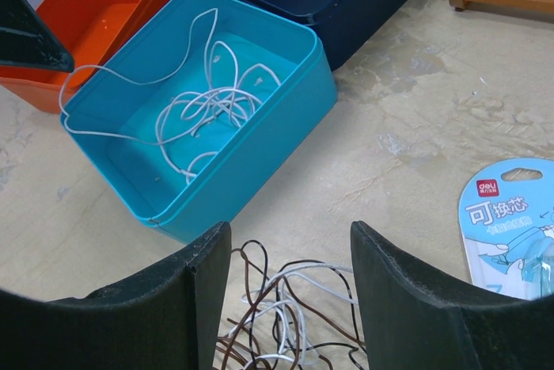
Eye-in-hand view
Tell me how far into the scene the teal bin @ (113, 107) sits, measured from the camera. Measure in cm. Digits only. 34.2
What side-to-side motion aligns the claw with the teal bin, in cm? left: 17.9
